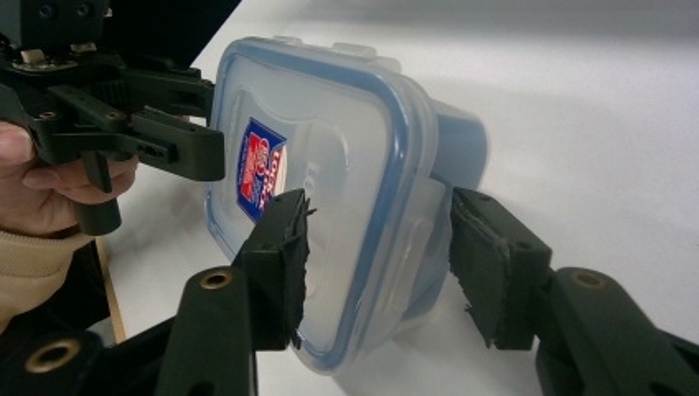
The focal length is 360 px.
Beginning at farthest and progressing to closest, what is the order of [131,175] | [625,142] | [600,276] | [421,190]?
[131,175] → [625,142] → [421,190] → [600,276]

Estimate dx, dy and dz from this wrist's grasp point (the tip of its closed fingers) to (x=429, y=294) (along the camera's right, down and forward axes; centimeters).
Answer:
(2.1, 2.9, 1.8)

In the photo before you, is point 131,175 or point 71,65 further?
point 131,175

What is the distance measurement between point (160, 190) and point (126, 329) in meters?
0.122

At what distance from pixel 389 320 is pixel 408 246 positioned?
0.023 meters

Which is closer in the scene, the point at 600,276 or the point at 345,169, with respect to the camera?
the point at 600,276

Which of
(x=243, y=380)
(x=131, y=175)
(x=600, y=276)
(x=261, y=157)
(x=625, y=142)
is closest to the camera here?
(x=243, y=380)

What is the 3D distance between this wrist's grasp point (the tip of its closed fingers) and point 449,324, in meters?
0.053

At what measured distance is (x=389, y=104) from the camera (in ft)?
0.283

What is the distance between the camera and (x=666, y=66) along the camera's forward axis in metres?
0.131

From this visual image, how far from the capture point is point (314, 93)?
0.113 meters

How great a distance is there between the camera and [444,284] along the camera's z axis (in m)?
0.131

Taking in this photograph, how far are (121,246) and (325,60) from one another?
29.7cm

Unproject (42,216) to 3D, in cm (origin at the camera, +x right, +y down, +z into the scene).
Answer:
(-20.9, 1.3, 24.3)

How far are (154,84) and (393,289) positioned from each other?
18.1 cm

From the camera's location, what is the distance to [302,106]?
0.397ft

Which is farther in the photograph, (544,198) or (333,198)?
(544,198)

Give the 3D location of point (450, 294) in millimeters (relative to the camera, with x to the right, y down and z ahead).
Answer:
(37, 35, 130)

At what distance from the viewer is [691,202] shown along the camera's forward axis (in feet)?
0.358

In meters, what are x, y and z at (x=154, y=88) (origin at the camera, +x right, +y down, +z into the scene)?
(-0.110, -0.062, 0.201)

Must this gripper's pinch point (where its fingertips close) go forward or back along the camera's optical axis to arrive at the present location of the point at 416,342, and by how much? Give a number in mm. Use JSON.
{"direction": "forward", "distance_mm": 24}

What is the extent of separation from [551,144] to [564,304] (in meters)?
0.100

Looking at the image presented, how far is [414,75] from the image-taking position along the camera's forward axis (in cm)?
20.6

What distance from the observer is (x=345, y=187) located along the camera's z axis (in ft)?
0.318

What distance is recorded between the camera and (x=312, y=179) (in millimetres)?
115

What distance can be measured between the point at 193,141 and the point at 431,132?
103mm

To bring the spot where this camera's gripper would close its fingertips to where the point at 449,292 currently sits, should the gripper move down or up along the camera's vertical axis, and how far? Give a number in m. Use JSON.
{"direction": "down", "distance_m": 0.028}
